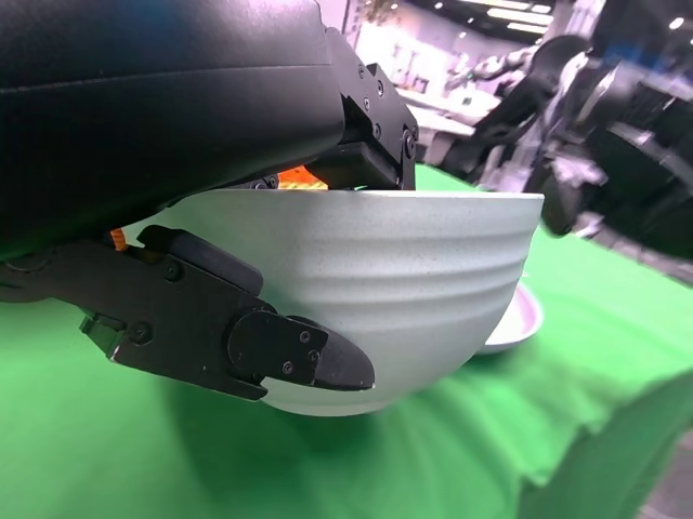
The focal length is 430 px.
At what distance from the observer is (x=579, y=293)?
516 mm

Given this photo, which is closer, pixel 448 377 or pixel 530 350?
pixel 448 377

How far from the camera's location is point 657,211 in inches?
11.39

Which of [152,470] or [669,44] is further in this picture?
[669,44]

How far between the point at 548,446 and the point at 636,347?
8.83 inches

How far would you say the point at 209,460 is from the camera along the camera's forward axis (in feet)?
0.684

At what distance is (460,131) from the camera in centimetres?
162.4

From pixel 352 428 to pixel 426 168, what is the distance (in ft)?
2.407

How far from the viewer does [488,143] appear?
210.4 centimetres

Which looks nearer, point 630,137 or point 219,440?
point 219,440

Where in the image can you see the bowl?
(433, 281)

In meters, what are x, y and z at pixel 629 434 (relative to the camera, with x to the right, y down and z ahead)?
(0.237, 0.150, 0.360)

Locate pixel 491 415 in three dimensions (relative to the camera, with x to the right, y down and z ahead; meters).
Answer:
(0.093, 0.106, 0.287)

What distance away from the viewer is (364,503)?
210 millimetres

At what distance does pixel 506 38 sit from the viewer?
16.804 ft

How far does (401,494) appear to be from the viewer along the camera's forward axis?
21.8 centimetres

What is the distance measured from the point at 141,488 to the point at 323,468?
86 mm

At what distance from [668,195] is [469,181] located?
78.25 inches
